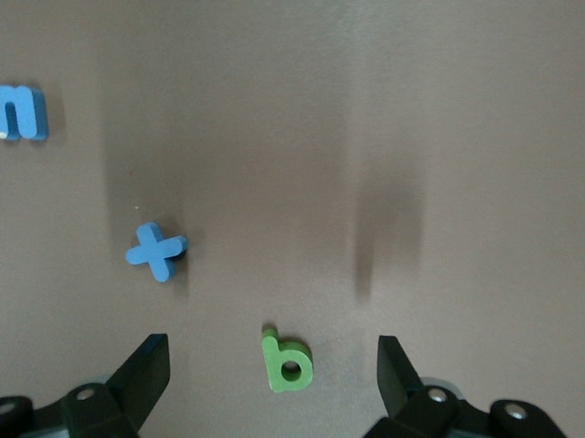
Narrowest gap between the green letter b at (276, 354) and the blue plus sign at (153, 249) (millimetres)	54mm
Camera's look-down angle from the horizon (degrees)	80 deg
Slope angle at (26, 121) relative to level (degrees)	7 deg
